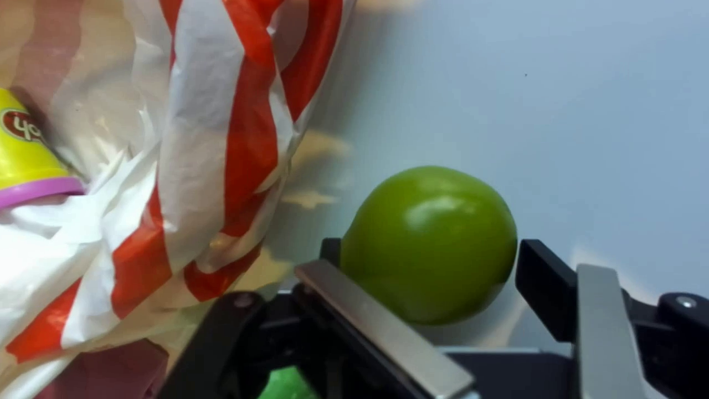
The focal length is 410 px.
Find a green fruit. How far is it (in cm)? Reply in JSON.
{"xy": [429, 240], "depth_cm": 15.3}
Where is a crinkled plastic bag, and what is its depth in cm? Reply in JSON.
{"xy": [183, 137], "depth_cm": 12.9}
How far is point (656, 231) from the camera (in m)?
0.20
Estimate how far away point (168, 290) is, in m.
0.16
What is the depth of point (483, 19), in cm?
18.1
